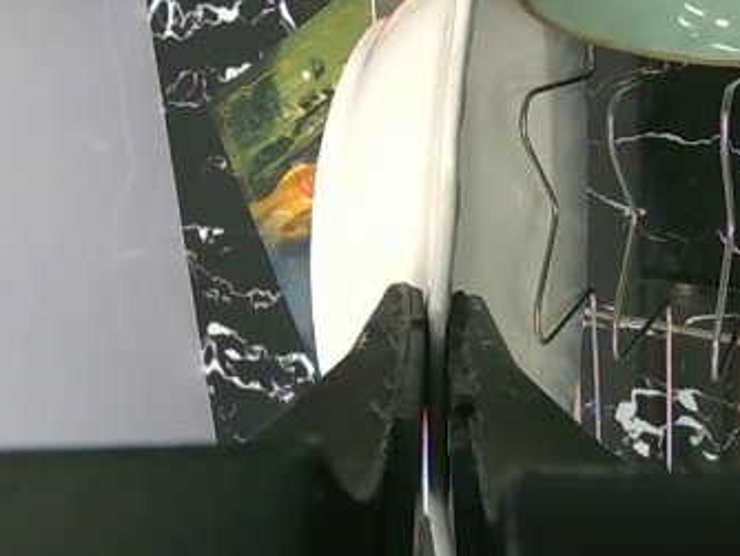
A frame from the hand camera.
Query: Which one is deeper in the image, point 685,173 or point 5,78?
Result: Point 5,78.
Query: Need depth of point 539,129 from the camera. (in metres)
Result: 0.233 metres.
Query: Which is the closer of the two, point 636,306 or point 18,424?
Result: Point 636,306.
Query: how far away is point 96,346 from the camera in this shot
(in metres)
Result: 0.538 metres.
